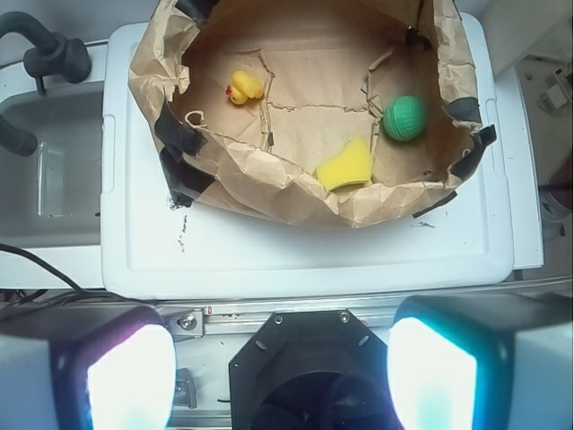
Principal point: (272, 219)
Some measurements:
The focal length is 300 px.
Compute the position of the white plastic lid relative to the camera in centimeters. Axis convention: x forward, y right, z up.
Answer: (28.6, 4.0, -4.0)
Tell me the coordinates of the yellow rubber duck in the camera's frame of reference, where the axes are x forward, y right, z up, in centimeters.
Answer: (28.7, -2.9, 13.0)
